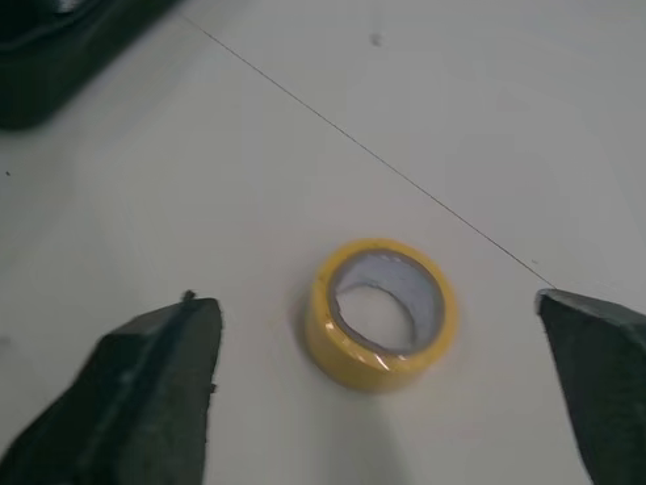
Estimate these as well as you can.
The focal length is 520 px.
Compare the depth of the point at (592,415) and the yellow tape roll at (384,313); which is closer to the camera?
The point at (592,415).
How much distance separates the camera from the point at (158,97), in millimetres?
~203 mm.
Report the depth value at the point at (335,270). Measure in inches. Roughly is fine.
~6 in.
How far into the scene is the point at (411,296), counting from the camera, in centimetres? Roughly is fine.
~17 cm.
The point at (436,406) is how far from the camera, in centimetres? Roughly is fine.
~15 cm.
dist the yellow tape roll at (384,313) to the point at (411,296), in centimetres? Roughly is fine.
~1 cm.
